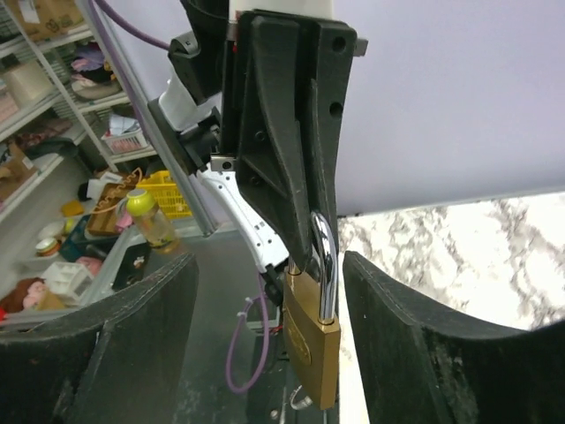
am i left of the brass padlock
yes

